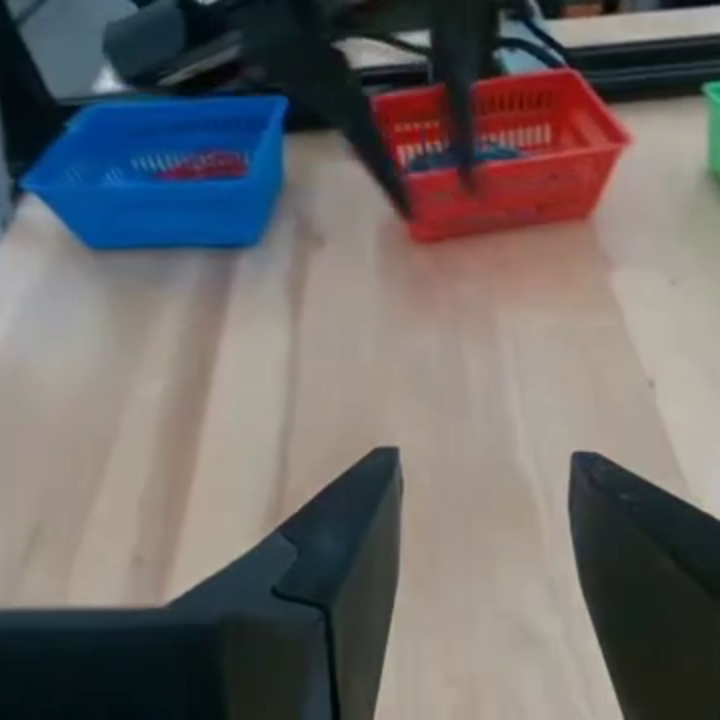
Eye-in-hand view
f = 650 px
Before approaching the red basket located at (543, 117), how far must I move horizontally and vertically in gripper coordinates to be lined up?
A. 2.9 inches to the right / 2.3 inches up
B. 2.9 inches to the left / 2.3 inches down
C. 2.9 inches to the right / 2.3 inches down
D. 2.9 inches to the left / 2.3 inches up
A
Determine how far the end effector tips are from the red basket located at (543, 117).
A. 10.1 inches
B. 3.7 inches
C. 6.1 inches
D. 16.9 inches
D
